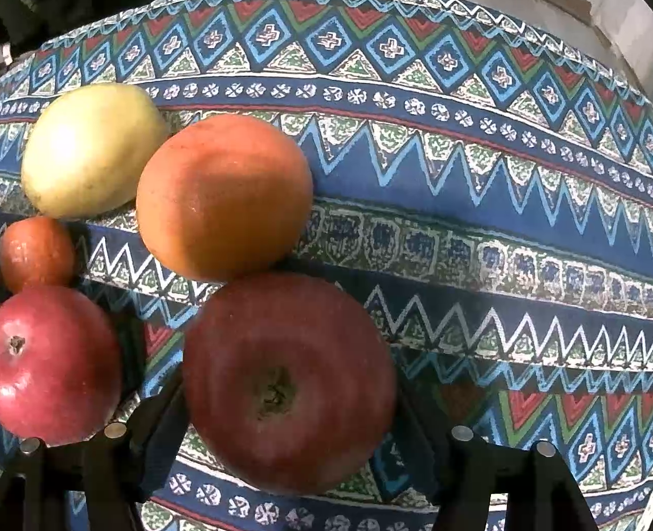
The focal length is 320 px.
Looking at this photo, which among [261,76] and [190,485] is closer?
[190,485]

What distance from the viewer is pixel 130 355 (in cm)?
12.7

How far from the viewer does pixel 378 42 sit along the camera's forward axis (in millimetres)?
152

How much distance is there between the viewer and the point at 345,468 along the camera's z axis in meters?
0.072

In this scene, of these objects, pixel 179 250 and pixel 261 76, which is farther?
pixel 261 76

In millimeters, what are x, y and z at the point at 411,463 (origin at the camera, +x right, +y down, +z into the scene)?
(26, 55, 74)

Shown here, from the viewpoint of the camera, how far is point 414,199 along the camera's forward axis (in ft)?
0.464

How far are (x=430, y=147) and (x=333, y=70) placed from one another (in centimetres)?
6.9

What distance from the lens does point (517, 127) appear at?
0.477 ft

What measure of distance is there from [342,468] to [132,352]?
0.373ft

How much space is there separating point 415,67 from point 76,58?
0.861 ft

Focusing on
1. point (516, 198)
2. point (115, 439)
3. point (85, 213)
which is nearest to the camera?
point (115, 439)

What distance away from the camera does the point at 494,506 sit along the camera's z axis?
10.2 centimetres

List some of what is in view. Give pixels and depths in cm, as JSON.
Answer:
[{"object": "big orange", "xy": [224, 196], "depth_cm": 8.8}, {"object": "dull red apple", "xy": [288, 380], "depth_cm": 7.2}, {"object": "pear", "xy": [89, 150], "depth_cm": 9.6}]

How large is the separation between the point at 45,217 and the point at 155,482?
13.7 cm

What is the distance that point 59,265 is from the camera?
0.114 metres

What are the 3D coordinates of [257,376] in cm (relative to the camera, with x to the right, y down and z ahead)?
(-1.7, 2.7, 7.3)

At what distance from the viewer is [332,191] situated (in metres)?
0.143
